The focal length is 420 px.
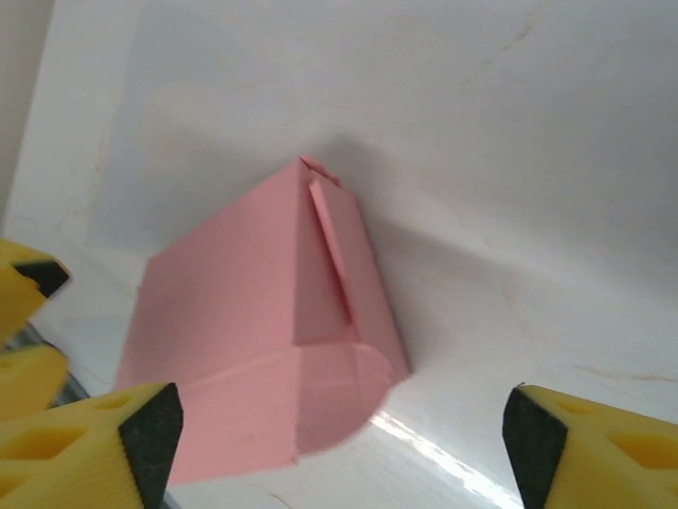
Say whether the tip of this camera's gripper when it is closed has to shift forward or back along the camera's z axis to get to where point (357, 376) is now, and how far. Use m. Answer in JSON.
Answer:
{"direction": "forward", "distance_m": 0.053}

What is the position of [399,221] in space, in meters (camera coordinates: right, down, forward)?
(0.033, -0.017, 0.218)

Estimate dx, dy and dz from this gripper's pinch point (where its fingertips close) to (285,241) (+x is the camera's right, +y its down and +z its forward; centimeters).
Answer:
(-2.4, -3.9, 8.9)

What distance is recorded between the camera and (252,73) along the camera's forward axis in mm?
288

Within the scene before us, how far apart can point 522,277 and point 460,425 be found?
0.07 m

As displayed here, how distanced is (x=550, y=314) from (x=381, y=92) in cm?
14.3

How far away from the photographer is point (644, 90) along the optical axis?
162 millimetres

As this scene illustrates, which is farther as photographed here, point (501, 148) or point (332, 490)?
point (332, 490)

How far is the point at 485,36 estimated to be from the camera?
199 millimetres

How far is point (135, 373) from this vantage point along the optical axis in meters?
0.22

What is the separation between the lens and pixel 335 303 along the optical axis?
178 millimetres

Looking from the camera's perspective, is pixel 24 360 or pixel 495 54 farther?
pixel 495 54

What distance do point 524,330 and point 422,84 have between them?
0.13m

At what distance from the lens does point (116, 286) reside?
14.50 inches

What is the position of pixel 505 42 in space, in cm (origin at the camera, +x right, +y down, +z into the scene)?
(7.9, -9.9, 19.3)

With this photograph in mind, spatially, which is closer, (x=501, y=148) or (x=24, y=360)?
(x=24, y=360)

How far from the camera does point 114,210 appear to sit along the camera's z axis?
0.38 meters

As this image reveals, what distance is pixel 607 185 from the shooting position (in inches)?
6.57

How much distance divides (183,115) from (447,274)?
0.818 ft

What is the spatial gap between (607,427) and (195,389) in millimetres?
157

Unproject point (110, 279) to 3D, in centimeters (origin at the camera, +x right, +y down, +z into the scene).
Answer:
(-20.5, 2.3, 37.5)

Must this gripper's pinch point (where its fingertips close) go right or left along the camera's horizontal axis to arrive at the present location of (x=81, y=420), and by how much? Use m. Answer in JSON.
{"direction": "left", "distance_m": 0.046}

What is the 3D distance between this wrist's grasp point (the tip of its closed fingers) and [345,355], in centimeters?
5.8

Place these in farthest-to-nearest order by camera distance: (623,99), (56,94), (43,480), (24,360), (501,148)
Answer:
(56,94) → (501,148) → (623,99) → (24,360) → (43,480)

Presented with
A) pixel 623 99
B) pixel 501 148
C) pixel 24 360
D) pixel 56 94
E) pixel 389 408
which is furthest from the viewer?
pixel 56 94

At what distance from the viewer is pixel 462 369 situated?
7.64 inches

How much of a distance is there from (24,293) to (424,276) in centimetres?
18.7
